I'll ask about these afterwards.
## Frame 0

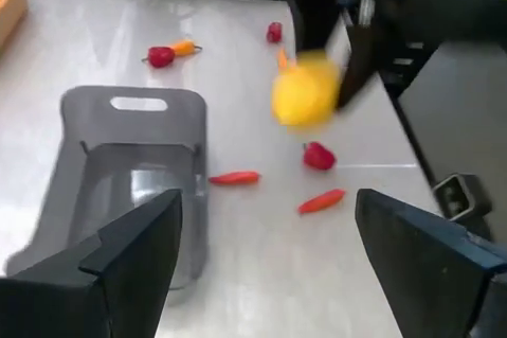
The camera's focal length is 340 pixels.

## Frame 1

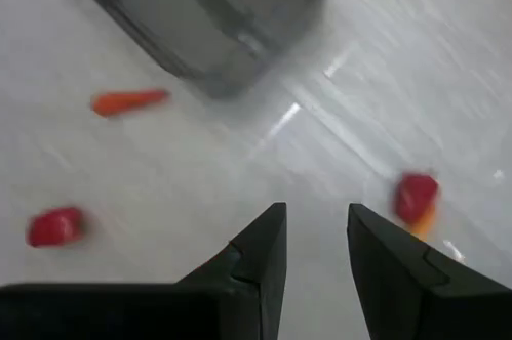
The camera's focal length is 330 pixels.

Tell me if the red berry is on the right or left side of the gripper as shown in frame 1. left
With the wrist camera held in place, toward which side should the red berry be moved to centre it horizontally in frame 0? right
